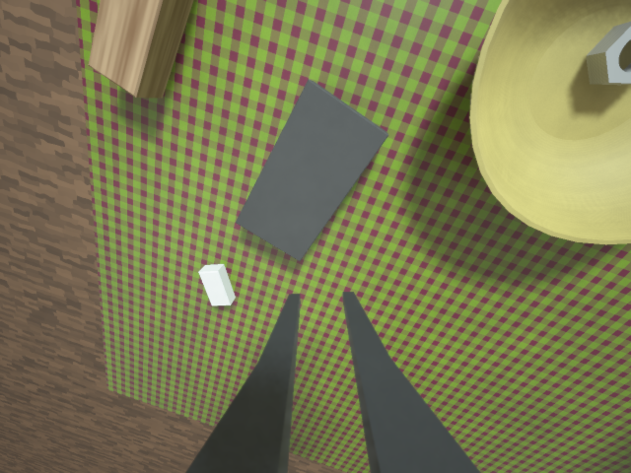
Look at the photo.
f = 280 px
How far in front of the tool tip does the box near <310, 170> sit along the gripper's pointing direction, ignoring sideways offset (centimetres)?
Answer:
8.2
Calculate the end-effector-frame translation, excluding approach, that aligns the gripper with the bowl near <554, 119>. [centimetres] Positive means right and down.
Answer:
[17.1, -10.2]
how far ahead of the gripper tips is the nut near <608, 56> along its axis
[centimetres]
Answer:
5.1
Please estimate the fingertips' distance from the block near <217, 285>. [centimetres]
Answer:
17.7
How much space is there between your fingertips and the block near <138, 42> (centimetres)?
Answer:
21.4
